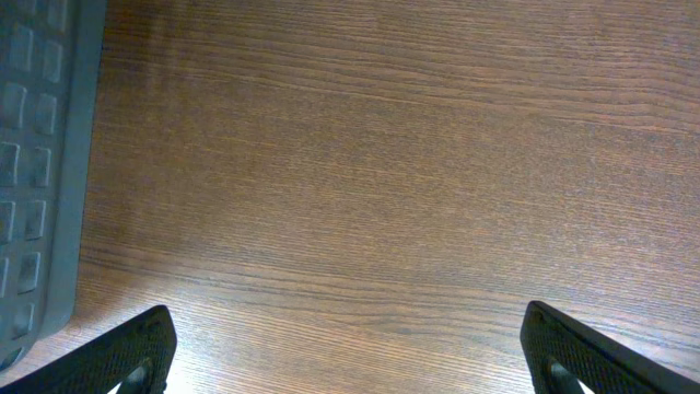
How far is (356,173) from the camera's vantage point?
26.9cm

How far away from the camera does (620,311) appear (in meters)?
0.243

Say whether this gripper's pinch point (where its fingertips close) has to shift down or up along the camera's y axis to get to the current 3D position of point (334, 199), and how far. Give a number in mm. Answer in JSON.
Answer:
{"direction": "up", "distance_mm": 32}

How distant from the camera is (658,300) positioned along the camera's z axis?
0.240m

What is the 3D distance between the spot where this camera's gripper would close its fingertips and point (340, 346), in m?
0.190

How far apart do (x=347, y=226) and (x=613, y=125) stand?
0.661 feet

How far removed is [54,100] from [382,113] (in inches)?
9.23

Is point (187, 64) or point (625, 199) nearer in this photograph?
point (625, 199)

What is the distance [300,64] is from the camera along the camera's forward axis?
0.277 metres

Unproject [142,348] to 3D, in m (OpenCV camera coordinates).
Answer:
(-0.048, 0.035, 0.081)

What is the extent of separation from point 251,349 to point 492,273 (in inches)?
7.59

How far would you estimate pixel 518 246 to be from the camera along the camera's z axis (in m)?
0.253

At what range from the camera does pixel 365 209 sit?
0.878ft

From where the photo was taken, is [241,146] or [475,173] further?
[241,146]

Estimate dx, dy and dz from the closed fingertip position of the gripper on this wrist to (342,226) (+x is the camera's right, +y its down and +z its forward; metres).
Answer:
(-0.005, -0.012, 0.174)

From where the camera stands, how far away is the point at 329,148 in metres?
0.272

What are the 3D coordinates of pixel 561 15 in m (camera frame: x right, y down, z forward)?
(0.151, -0.131, 0.253)

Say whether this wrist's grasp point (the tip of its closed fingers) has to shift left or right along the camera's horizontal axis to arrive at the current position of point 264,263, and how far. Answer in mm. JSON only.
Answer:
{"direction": "left", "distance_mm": 67}

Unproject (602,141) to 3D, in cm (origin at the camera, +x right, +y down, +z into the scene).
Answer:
(17.6, -3.9, 24.7)

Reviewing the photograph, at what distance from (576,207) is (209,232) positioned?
10.85 inches

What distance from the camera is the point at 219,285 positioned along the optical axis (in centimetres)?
28.1

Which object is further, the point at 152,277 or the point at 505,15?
the point at 152,277

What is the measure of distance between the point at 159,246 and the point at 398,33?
255mm

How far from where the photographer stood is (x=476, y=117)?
0.850 ft
